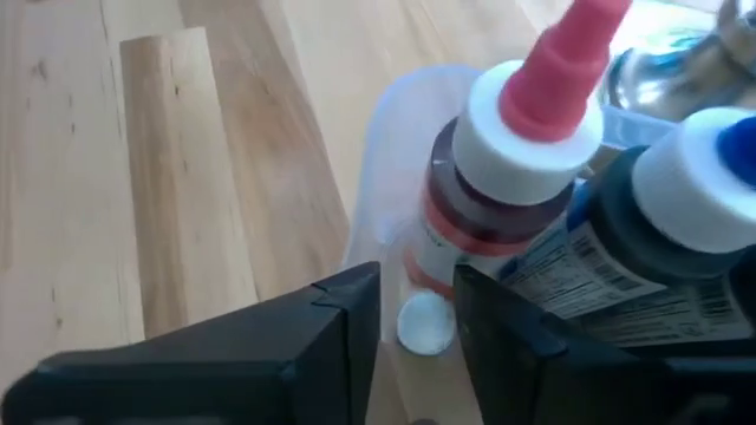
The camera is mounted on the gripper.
Would the white cap at (697,202) sit on the right once the photo is rotated through 180 degrees?

No

With pixel x growing to the right, is the x of the blue nozzle at (736,143) minus the x of the red nozzle at (547,90) negative or positive?

Positive

From the camera's view, which side of the blue nozzle at (736,143), right or left, is nearer to the gripper?

Left

Scanning sideways across the image, starting from which edge, left or right, would the white cap at (697,202) turn up later?

Left

